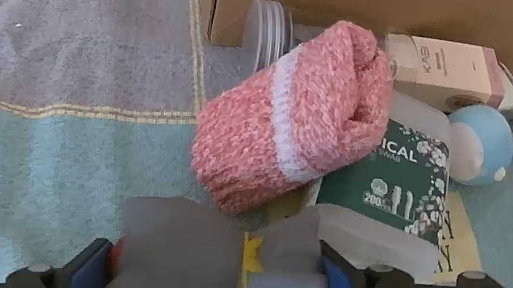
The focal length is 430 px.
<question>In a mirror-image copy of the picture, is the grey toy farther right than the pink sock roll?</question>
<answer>yes</answer>
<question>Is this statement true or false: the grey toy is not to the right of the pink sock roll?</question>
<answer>true</answer>
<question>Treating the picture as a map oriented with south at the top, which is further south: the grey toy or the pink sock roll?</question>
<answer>the pink sock roll</answer>
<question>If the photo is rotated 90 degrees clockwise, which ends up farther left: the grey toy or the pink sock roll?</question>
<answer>the grey toy</answer>
